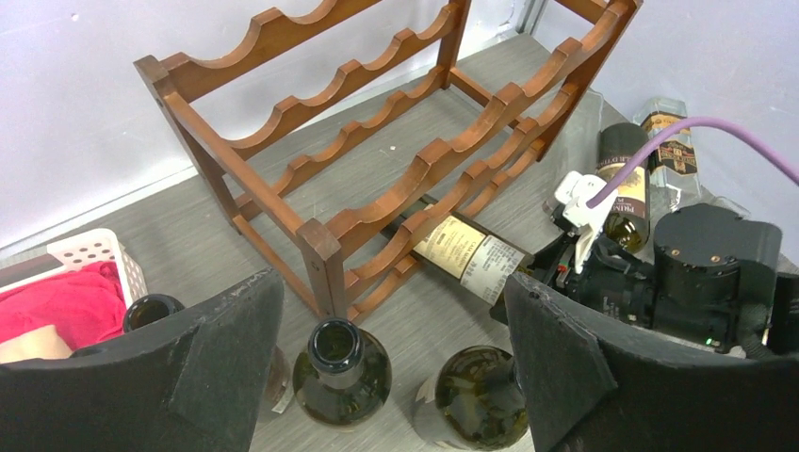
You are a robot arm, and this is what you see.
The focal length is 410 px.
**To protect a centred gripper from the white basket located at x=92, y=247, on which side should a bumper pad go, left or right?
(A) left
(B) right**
A

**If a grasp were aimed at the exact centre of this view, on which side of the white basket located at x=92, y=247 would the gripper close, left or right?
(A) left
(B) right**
B

